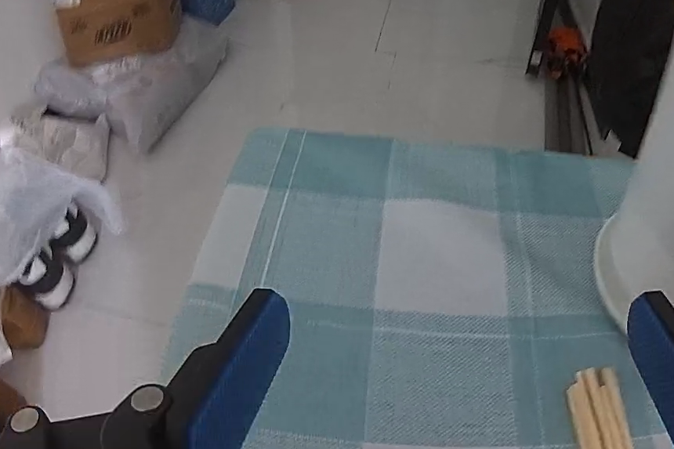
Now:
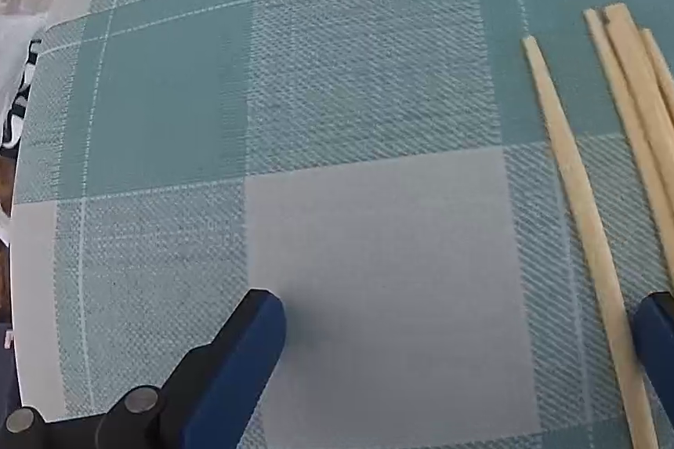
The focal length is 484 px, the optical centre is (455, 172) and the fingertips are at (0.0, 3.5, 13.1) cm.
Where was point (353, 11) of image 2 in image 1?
[437, 354]
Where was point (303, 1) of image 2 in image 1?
[405, 340]
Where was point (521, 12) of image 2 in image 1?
[535, 371]
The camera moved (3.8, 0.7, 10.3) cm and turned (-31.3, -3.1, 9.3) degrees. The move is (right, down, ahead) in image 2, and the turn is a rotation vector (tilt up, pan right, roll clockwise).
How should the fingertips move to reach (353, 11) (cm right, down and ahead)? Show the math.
Match in image 1: (437, 354)
Lens distortion: small
With the camera's turn undone = (437, 354) rotated by (31.3, 3.1, -9.3) degrees = (471, 80)
Disparity in x = 471 − 353 = 118 px
Pixels from centre = 471 − 455 = 16 px
Depth = (focal length × move right − pixels from centre × move ahead) ÷ disparity = (484 × 3.8 − 16 × 10.3) ÷ 118 = (1839.2 − 164.8) ÷ 118 = 1674.4 ÷ 118 = 14.2 cm
Right of the camera ≈ -3.2 cm
Down from the camera ≈ -5.0 cm
From the fingertips = (right, down, depth) − fingertips = (-3.2, -5.0, 14.2) − (0.0, 3.5, 13.1) = (-3.2, -8.5, 1.1) cm
Would the fingertips close on that exact spot? no
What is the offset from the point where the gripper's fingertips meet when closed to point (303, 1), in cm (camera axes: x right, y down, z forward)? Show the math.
Match in image 1: (405, 340)
Lens distortion: large, but it mostly cancels out here
With the camera's turn undone = (405, 340) rotated by (31.3, 3.1, -9.3) degrees = (439, 72)
Disparity in x = 439 − 303 = 136 px
Pixels from centre = 439 − 455 = -16 px
Depth = (focal length × move right − pixels from centre × move ahead) ÷ disparity = (484 × 3.8 − (-16) × 10.3) ÷ 136 = (1839.2 − (-164.8)) ÷ 136 = 2004 ÷ 136 = 14.7 cm
Right of the camera ≈ -5.0 cm
Down from the camera ≈ -5.7 cm
From the fingertips = (right, down, depth) − fingertips = (-5.0, -5.7, 14.7) − (0.0, 3.5, 13.1) = (-5.0, -9.2, 1.6) cm
Would the fingertips close on that exact spot? no
